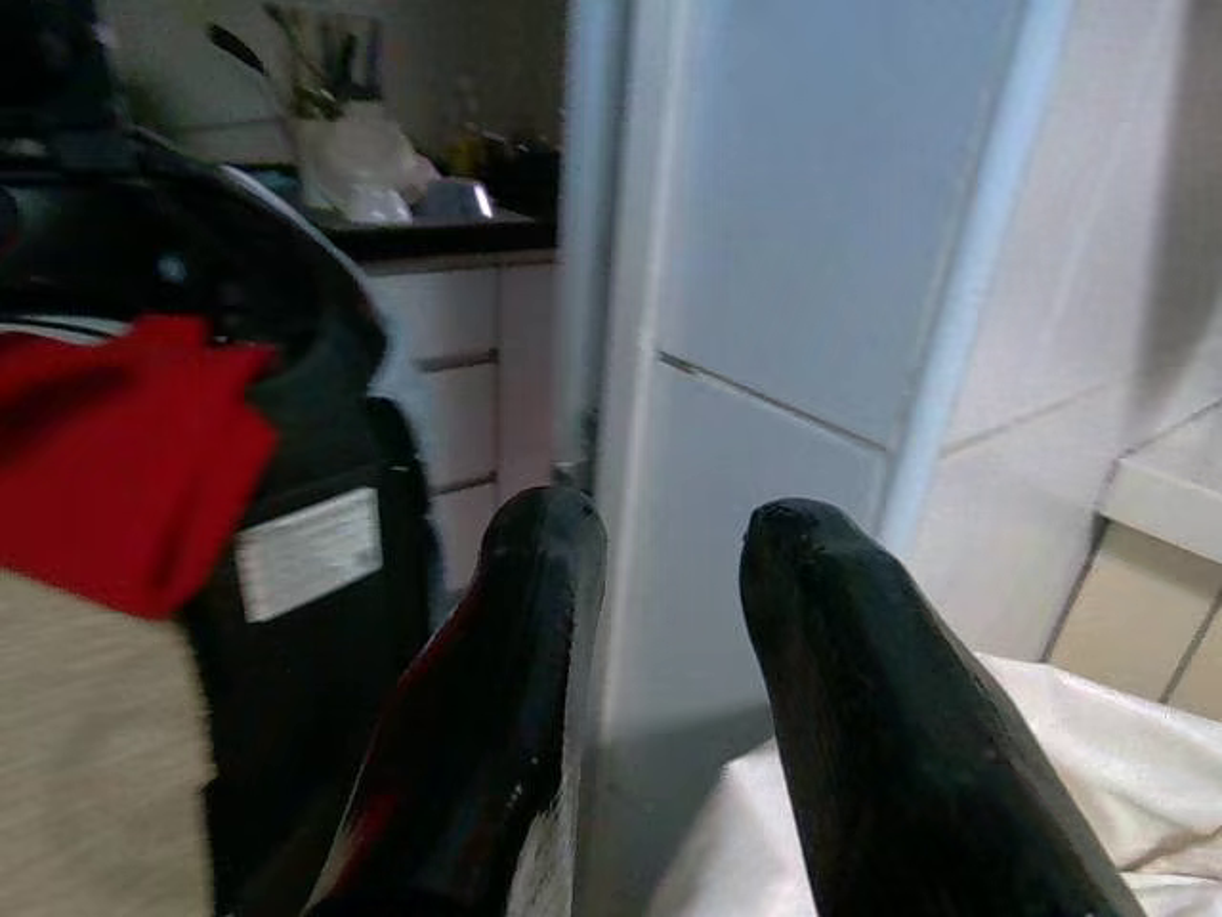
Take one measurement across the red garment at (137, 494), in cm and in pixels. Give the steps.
Physical size ≈ 11.7 cm
Edge pixels: (137, 321), (137, 616)
Apparent size = 616 − 321 = 295 px
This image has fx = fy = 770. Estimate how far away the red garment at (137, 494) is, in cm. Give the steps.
Distance from the camera = focal length × physical size ÷ apparent size = 770 × 11.7 ÷ 295 = 30.5 cm
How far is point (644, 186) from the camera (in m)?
0.325
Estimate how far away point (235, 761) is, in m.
0.373
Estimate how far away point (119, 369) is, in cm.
28.6
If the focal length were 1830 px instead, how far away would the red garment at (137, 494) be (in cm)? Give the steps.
Distance from the camera = focal length × physical size ÷ apparent size = 1830 × 11.7 ÷ 295 = 72.6 cm
